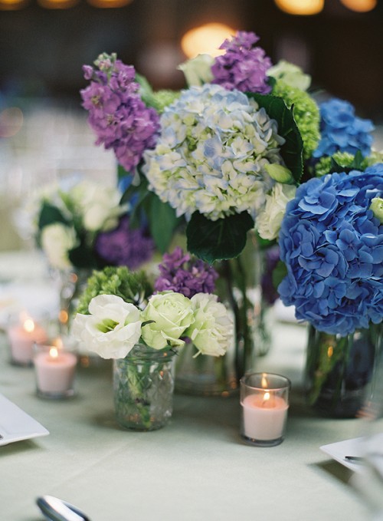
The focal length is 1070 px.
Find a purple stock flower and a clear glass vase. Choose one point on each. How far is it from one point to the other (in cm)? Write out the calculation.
Purple stock flower: at (119, 111), depth: about 110.4 cm
Clear glass vase: at (246, 328), depth: about 118.4 cm
Difference in the image plane: about 26.6 cm
Depth difference = 118.4 - 110.4 = 8.0 cm
Total distance = sqrt(difference in the image plane^2 + depth difference^2) = sqrt(26.6^2 + 8.0^2) = 27.8 cm
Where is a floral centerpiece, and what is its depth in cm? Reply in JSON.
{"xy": [247, 172], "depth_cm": 105.1}
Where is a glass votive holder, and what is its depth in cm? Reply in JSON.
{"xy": [264, 408], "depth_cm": 103.8}
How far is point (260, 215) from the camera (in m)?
1.071
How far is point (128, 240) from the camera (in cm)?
129.1
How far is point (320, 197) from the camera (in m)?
1.024
